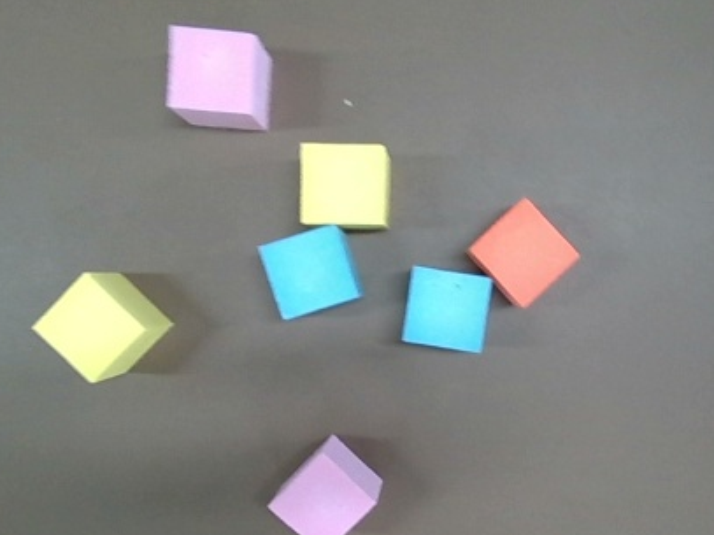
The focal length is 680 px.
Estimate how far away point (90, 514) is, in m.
0.588
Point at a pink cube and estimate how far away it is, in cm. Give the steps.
Position in the image: (221, 69)
Edges: (169, 75), (269, 79)
Size in pixels = sqrt((269 - 169)^2 + (79 - 75)^2) = 100 px
Actual size: about 7.3 cm
Depth = focal length * actual size / size in pixels = 680 * 7.3 / 100 = 49.6 cm
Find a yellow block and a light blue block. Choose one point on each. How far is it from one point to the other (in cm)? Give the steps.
Yellow block: pixel (100, 327), depth: about 51.5 cm
Light blue block: pixel (311, 267), depth: about 51.8 cm
Gap across the image: about 16.7 cm
Depth gap = 51.8 - 51.5 = 0.3 cm
Straight-line distance = sqrt(gap across the image^2 + depth gap^2) = sqrt(16.7^2 + 0.3^2) = 16.7 cm
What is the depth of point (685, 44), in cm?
56.4
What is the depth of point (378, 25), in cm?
55.7
